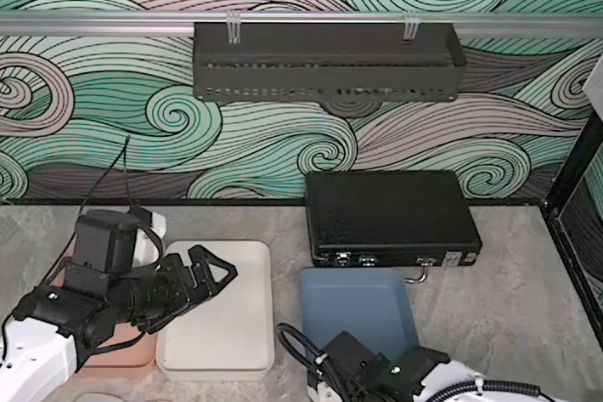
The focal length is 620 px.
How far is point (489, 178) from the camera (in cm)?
125.3
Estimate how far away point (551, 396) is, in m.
0.965
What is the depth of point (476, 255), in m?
1.100
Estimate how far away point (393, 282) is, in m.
1.081
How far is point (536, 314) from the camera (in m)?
1.068
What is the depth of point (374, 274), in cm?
109.9
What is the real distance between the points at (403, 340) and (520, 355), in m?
0.187
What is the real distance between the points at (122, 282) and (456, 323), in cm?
63.3
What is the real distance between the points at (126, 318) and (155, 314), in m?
0.043
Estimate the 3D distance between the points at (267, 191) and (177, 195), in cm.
18.5
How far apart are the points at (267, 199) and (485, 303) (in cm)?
46.2
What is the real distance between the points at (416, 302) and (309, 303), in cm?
18.9
